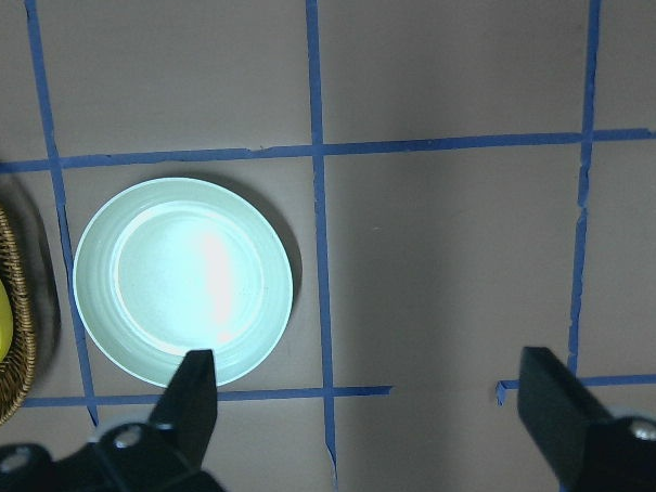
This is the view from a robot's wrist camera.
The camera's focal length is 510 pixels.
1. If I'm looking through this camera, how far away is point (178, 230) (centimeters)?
About 46.4 cm.
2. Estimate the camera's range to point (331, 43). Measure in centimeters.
About 43.1 cm.
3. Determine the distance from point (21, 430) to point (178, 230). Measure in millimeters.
About 275 mm.
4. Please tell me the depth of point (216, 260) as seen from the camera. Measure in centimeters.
About 47.1 cm.
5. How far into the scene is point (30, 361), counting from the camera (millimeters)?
About 459 mm.
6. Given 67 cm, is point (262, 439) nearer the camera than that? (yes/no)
Yes.
